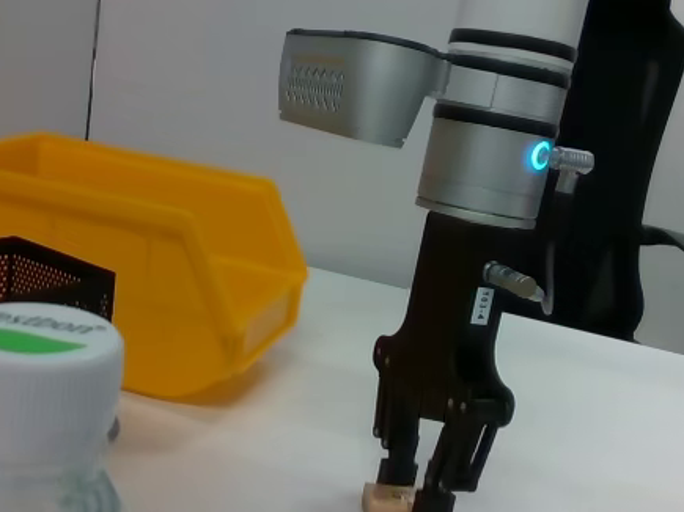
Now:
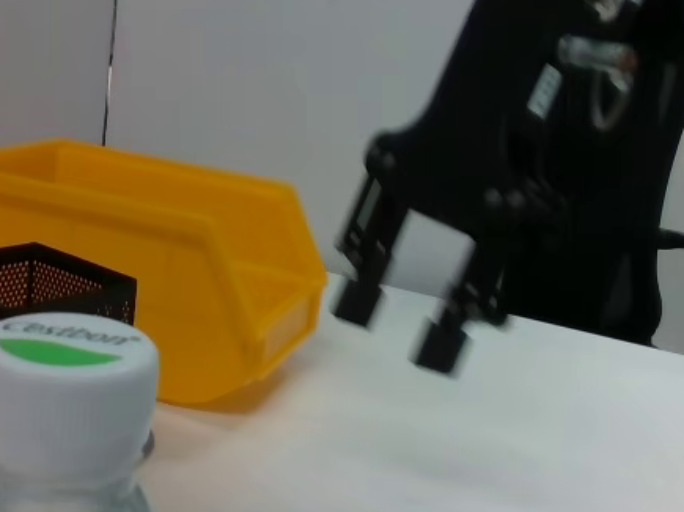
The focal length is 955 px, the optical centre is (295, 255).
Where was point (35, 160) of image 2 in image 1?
[16, 154]
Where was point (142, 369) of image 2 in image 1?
[106, 358]
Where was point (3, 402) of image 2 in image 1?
out of view
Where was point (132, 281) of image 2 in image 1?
[111, 275]
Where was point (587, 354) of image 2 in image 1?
[565, 348]
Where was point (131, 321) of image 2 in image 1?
[109, 314]
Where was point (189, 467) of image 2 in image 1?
[168, 459]
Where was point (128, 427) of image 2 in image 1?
[92, 414]
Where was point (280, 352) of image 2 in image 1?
[260, 346]
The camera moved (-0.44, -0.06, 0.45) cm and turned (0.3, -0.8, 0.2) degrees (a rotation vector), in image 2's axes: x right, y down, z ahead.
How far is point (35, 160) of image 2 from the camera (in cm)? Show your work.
In image 1: (16, 154)
Lens distortion: small
With the camera's turn undone = (16, 154) rotated by (-0.3, 0.8, -0.2) degrees = (30, 160)
Parallax in x = 30 - 35 = -5 px, too small to triangulate
Depth by eye ≈ 64.8 cm
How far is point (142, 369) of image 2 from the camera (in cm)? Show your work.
In image 1: (106, 358)
Lens distortion: small
With the camera's turn undone = (106, 358) rotated by (-0.3, 0.8, -0.2) degrees = (120, 363)
Parallax in x = 120 - 142 = -22 px
Pixels from centre = 120 - 295 = -175 px
Depth = (focal length * move right - pixels from centre * move ahead) / parallax = (955 * (-0.44) - (-175) * 0.45) / (-22) = (-420.2 - (-78.75)) / (-22) = -341.45 / (-22) = 15.5 cm
